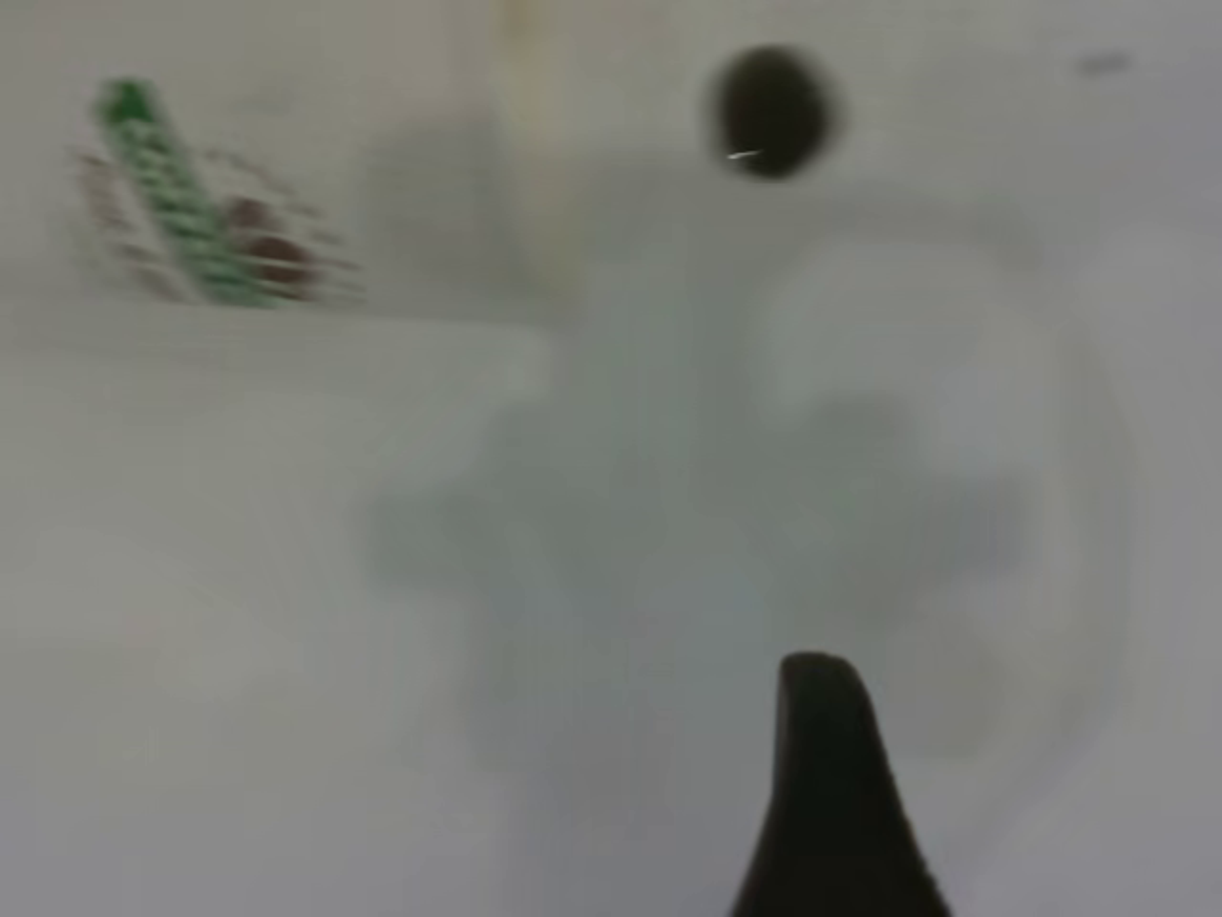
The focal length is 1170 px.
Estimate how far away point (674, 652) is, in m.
0.306
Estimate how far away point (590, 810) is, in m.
0.312
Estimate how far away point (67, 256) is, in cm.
28.1
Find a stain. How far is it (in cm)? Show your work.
Pixel: (772, 111)
Edges: (736, 166), (808, 58)
Size in pixels = sqrt((808 - 736)**2 + (166 - 58)**2) = 130 px
Real size ~ 3.0 cm
Distance = focal length * real size / size in pixels = 1170 * 3.0 / 130 = 27.0 cm
